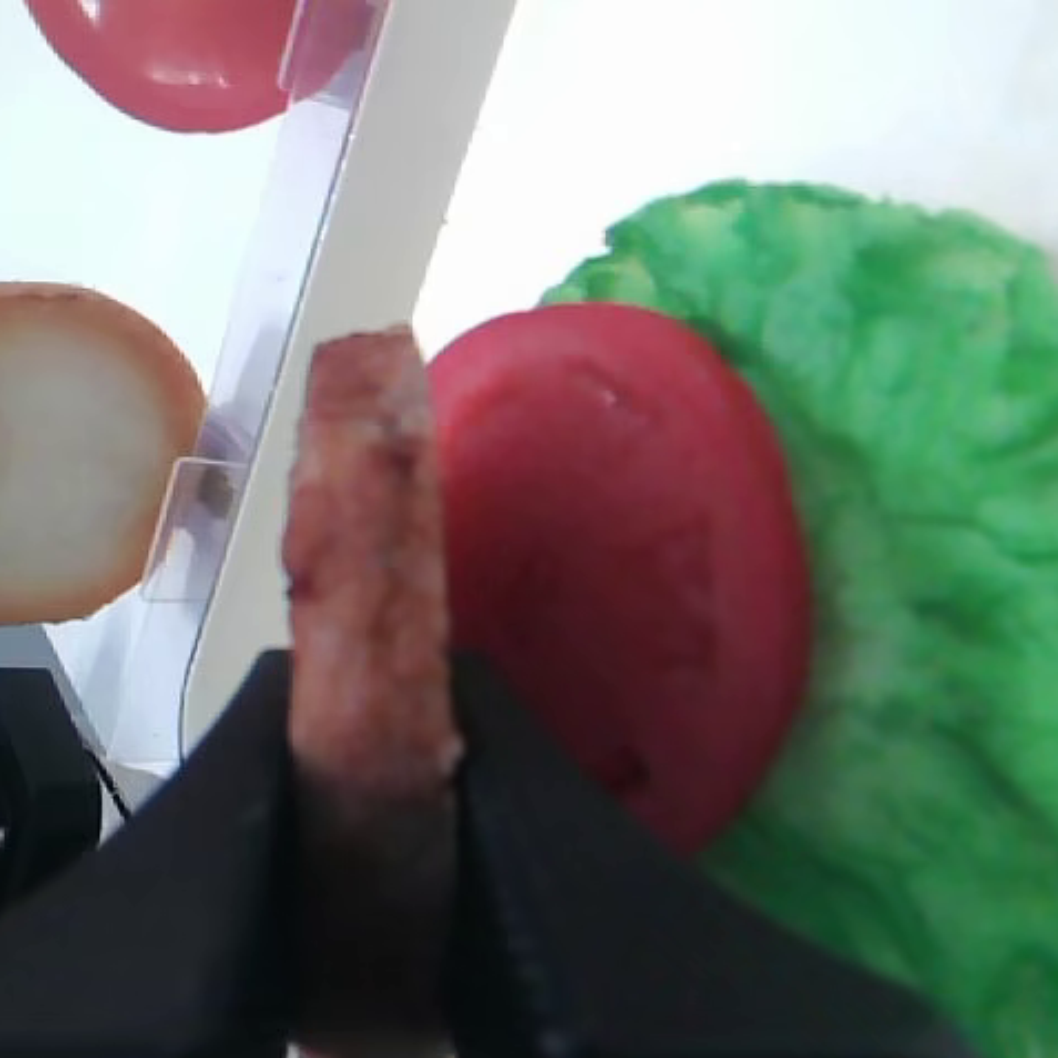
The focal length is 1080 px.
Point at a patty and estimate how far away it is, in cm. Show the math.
Location: (360, 509)
Endpoints: (292, 698), (452, 694)
Apparent size = sqrt((452 - 292)^2 + (698 - 694)^2) = 160 px
Physical size ≈ 1.4 cm
Depth = focal length * physical size / apparent size = 1080 * 1.4 / 160 = 9.4 cm
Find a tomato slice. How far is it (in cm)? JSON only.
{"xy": [633, 577], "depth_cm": 14.2}
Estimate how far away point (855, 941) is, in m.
0.12
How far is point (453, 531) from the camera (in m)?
0.17
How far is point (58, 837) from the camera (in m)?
0.41
